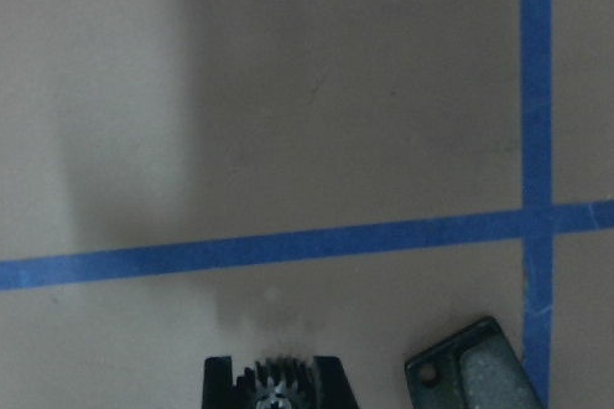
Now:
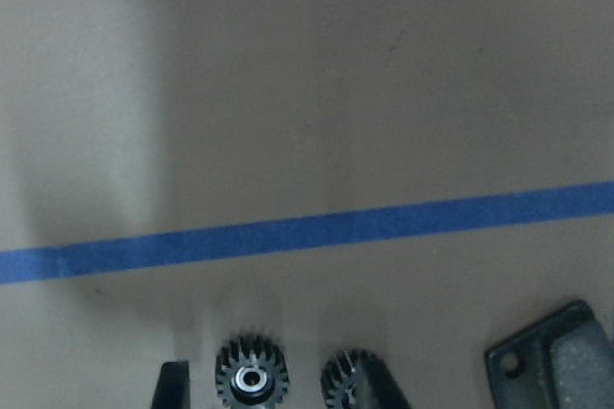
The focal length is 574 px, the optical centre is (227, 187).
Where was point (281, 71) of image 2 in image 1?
[217, 109]
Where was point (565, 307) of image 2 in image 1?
[475, 323]
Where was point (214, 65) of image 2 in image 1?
[159, 103]
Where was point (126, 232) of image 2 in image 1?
[81, 249]
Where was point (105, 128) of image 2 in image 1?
[63, 157]
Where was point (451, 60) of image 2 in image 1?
[366, 102]
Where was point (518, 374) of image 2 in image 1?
[435, 384]
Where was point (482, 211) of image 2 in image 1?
[398, 235]
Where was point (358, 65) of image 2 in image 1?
[285, 105]
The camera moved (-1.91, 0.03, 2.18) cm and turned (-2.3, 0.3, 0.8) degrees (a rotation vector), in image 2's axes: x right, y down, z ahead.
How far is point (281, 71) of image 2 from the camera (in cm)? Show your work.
Same point in image 1: (217, 109)
Lens distortion: small
Corrected for the turn = (217, 109) rotated by (2.3, -0.3, -0.8) degrees = (213, 86)
Parallax in x = 213 − 281 = -68 px
Pixels from centre = 213 − 227 = -14 px
Depth = (focal length × move right − pixels from centre × move ahead) / parallax = (574 × (-1.91) − (-14) × 2.18) / (-68) = (-1096.34 − (-30.52)) / (-68) = -1065.82 / (-68) = 15.7 cm
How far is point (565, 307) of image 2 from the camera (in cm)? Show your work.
Same point in image 1: (475, 323)
Lens distortion: small
Corrected for the turn = (475, 323) rotated by (2.3, -0.3, -0.8) degrees = (471, 295)
Parallax in x = 471 − 565 = -94 px
Pixels from centre = 471 − 227 = 244 px
Depth = (focal length × move right − pixels from centre × move ahead) / parallax = (574 × (-1.91) − 244 × 2.18) / (-94) = (-1096.34 − 531.92) / (-94) = -1628.26 / (-94) = 17.3 cm
